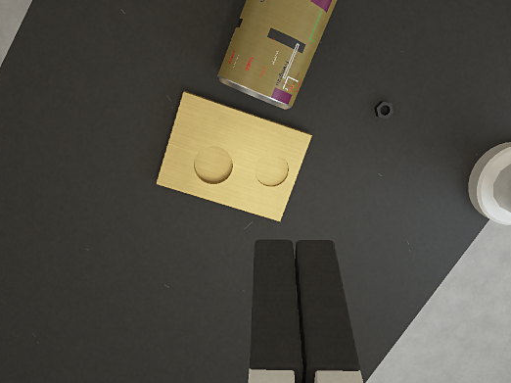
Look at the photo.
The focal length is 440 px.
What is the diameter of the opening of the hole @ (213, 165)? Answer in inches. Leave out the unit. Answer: 1.6
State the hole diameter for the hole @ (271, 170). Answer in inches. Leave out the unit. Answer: 1.4
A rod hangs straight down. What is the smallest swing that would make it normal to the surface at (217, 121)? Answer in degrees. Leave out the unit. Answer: 0
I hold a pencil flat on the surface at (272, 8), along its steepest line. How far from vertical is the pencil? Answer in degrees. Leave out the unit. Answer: 66
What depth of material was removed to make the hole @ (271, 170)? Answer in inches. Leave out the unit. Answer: 0.2
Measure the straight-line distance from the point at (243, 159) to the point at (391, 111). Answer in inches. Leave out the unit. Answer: 6.3
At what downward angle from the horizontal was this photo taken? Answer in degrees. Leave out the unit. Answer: 74
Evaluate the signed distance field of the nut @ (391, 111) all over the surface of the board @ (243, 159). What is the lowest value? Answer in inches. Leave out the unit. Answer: 2.8
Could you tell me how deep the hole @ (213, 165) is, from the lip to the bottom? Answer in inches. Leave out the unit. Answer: 0.5
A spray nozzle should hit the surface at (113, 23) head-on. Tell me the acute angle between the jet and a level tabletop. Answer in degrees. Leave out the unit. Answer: 90
